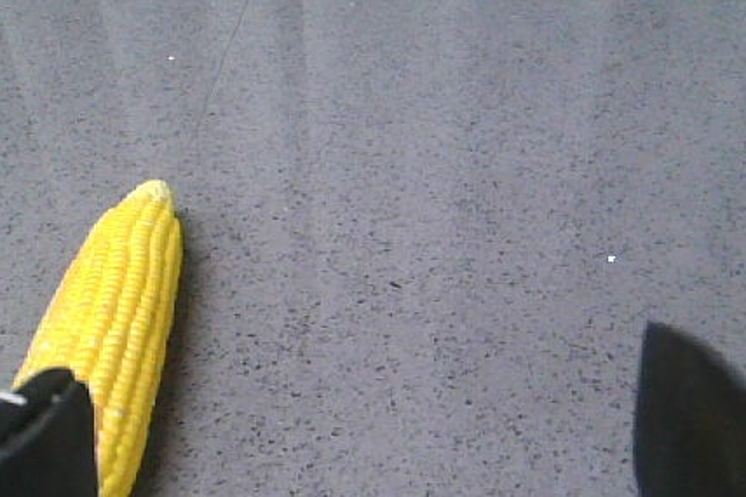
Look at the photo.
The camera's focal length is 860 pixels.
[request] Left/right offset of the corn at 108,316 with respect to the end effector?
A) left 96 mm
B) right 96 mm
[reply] A)
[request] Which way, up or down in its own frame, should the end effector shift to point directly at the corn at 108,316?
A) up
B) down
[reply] B)
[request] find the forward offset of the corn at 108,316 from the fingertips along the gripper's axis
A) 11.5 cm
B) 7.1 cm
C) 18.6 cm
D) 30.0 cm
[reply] C)
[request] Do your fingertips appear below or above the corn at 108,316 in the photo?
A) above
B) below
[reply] B)
